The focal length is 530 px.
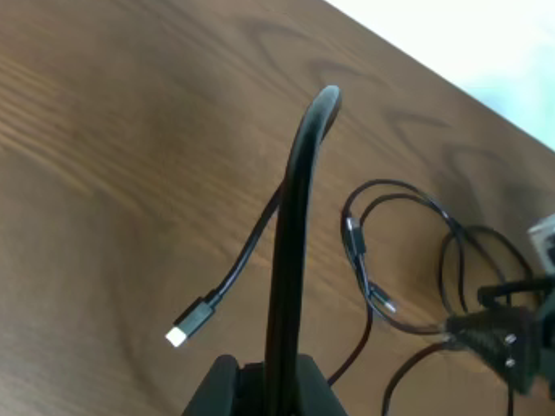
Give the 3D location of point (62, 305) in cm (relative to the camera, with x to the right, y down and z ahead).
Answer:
(-17.6, 8.0, 42.5)

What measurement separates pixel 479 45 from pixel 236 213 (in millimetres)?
368

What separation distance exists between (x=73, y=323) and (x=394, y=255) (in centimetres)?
33.7

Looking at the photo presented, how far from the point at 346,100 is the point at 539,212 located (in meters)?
0.313

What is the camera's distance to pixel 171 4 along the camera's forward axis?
54.7 cm

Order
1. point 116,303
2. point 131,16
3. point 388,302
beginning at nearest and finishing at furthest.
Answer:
point 116,303 → point 131,16 → point 388,302

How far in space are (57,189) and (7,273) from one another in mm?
80

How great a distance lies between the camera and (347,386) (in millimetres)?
516

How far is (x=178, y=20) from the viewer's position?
54.4 centimetres

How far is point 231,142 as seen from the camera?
1.747 feet

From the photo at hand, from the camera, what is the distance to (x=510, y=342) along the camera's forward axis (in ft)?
1.359

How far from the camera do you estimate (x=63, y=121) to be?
1.525 feet

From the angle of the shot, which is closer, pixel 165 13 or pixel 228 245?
pixel 228 245

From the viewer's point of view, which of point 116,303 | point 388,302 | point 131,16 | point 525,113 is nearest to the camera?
point 116,303

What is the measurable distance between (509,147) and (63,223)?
1.878ft

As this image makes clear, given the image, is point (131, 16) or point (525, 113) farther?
point (525, 113)

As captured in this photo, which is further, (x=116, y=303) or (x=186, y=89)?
(x=186, y=89)

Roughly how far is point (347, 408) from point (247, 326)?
129 mm

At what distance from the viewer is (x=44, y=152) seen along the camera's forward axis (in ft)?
1.476

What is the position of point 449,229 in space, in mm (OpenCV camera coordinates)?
(203, 25, 627)

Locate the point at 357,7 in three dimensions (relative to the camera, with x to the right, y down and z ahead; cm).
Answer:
(9.7, -24.6, 63.7)

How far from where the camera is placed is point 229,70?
0.555 meters

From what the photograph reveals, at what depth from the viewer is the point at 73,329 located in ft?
1.390
